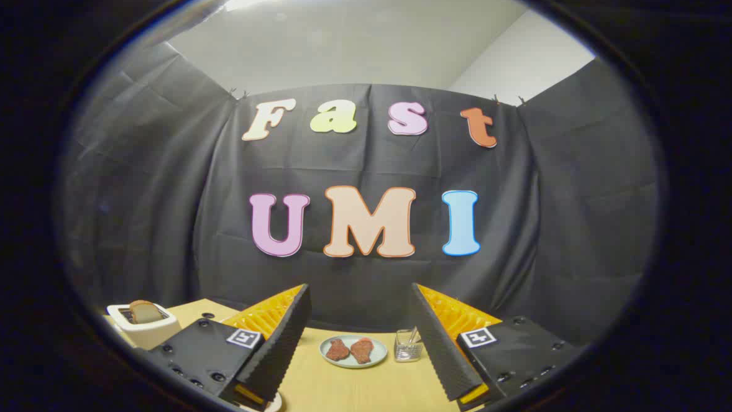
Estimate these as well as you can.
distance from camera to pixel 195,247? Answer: Approx. 71.4 centimeters.
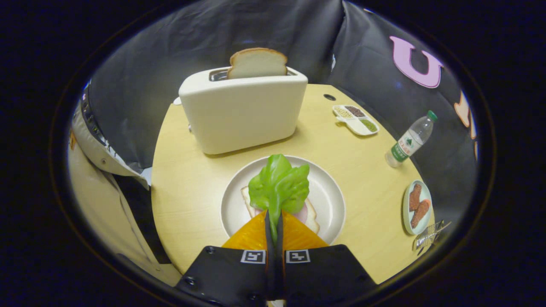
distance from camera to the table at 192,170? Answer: Approx. 24.8 centimeters.
